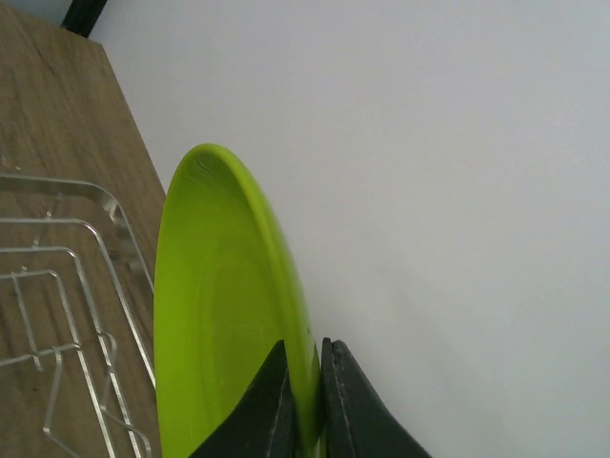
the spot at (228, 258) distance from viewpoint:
16.1 centimetres
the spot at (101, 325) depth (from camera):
31.7 centimetres
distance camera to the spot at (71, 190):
24.5 centimetres
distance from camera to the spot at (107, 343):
31.1 centimetres
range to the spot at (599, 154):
22.1 centimetres
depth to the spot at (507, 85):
24.9 centimetres
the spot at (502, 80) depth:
25.1 centimetres
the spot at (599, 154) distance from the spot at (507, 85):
7.1 centimetres
